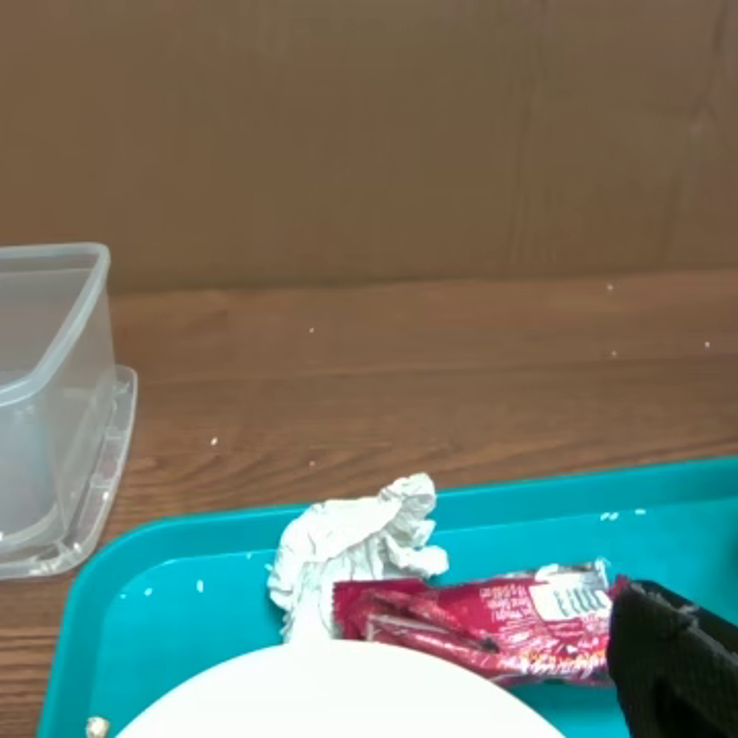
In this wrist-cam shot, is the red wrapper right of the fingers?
yep

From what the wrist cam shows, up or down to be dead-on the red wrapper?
down

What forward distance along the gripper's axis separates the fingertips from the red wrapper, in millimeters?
around 128 mm

